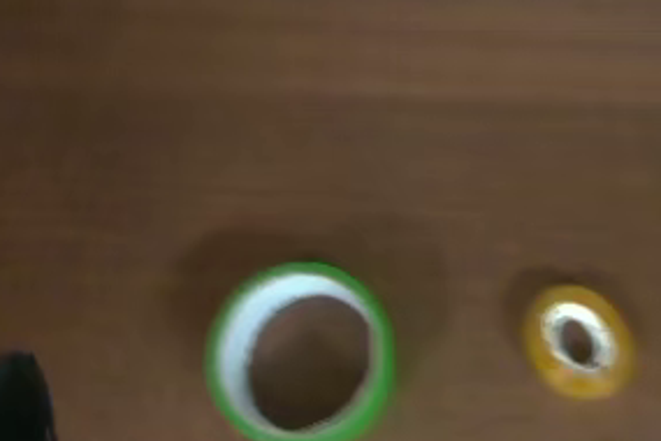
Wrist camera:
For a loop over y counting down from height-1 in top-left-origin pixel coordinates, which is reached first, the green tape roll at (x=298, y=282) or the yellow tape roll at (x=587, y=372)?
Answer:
the yellow tape roll
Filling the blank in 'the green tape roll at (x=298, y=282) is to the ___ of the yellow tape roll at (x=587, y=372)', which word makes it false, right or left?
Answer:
right
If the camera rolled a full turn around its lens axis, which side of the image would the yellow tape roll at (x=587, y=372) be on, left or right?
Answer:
right
